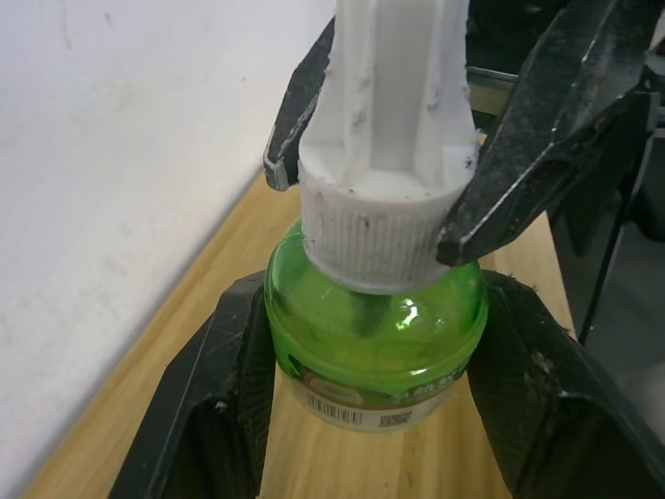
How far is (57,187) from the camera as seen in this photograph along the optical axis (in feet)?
0.660

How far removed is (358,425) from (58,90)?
0.676ft

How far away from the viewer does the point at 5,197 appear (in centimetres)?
17.6

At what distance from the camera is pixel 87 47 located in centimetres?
19.9

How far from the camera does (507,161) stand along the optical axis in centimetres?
6.0

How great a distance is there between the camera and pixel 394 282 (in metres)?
0.059

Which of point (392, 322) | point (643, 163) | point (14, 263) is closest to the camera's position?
point (392, 322)

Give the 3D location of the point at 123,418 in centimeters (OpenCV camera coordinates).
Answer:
(-12.8, 10.3, 24.6)

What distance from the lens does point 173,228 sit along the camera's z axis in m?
0.301

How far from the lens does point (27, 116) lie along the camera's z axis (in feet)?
0.583

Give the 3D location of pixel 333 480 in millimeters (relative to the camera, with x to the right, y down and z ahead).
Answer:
(0, 128, 223)

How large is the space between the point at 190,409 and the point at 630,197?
102.5 centimetres

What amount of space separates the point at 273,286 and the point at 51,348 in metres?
0.209

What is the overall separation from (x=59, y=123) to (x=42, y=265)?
71 millimetres

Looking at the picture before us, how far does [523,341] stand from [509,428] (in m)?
0.015

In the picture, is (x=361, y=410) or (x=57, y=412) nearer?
(x=361, y=410)

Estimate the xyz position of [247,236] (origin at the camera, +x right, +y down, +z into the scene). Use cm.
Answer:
(-7.6, -1.1, 36.6)

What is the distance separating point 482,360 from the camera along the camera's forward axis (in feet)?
0.250

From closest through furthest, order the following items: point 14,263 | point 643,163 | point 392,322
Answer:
point 392,322 → point 14,263 → point 643,163

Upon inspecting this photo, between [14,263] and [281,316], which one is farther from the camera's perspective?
[14,263]

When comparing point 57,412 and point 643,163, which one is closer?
point 57,412

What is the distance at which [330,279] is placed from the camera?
63mm

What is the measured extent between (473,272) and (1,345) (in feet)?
0.725
